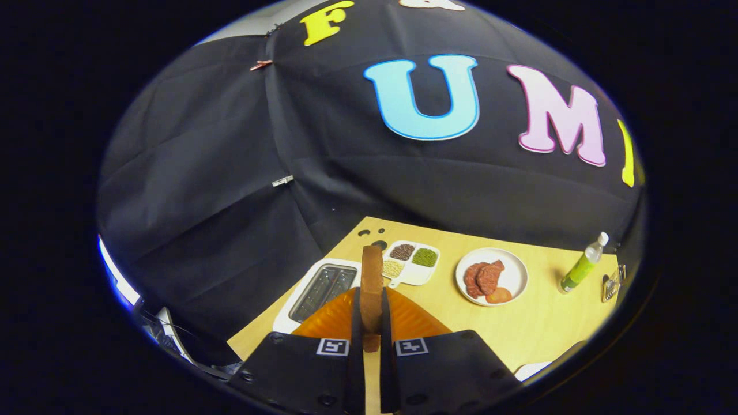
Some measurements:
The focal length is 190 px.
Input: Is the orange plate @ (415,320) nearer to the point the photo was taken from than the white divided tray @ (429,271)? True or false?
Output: True.
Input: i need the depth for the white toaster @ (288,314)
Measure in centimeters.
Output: Approximately 24.4 cm.
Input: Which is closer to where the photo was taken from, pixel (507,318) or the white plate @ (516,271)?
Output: Pixel (507,318).
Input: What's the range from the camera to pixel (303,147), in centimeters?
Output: Approximately 74.2 cm.
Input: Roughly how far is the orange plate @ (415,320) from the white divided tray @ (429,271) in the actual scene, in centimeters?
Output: Approximately 40.4 cm.
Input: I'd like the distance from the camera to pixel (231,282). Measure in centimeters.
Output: Approximately 57.7 cm.
